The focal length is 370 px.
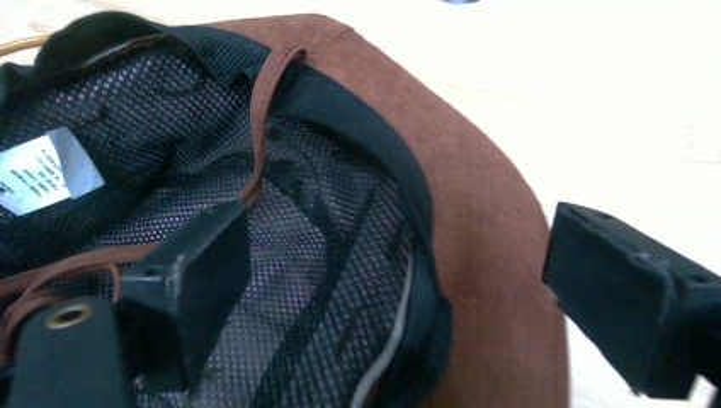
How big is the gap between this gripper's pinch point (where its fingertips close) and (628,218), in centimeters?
15.7

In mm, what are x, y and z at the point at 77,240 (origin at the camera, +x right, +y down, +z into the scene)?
(-144, 19, 186)

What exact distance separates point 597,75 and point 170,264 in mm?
278

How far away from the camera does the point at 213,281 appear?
0.254ft

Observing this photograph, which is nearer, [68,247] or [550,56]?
[68,247]

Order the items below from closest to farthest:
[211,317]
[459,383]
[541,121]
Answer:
[211,317], [459,383], [541,121]

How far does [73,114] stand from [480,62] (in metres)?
0.237

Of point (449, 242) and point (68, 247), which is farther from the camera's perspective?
point (68, 247)

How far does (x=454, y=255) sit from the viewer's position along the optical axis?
151 millimetres

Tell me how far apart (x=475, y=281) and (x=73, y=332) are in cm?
12.9

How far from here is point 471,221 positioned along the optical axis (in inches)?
6.13

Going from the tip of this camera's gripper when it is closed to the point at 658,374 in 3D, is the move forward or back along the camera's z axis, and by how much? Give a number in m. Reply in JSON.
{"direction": "back", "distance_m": 0.046}

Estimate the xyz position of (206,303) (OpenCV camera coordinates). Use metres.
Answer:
(-0.031, 0.020, 0.075)

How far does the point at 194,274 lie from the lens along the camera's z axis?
70 mm

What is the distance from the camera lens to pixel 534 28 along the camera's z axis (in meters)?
0.267

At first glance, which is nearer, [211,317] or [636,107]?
[211,317]

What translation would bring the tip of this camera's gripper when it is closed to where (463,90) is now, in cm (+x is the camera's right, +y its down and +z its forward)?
(5.8, -8.0, 12.6)

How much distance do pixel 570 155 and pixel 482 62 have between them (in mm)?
87

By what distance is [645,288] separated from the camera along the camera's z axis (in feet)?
0.221

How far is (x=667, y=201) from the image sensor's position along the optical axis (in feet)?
0.653

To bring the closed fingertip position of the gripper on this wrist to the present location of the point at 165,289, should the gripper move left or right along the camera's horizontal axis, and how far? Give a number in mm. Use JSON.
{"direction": "left", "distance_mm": 42}

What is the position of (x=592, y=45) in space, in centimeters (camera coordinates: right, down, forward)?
(16.3, -11.1, 25.8)

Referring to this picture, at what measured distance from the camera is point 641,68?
0.246 m

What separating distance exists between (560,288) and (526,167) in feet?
0.437

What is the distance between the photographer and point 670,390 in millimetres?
67

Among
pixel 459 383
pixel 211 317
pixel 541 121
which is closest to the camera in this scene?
pixel 211 317
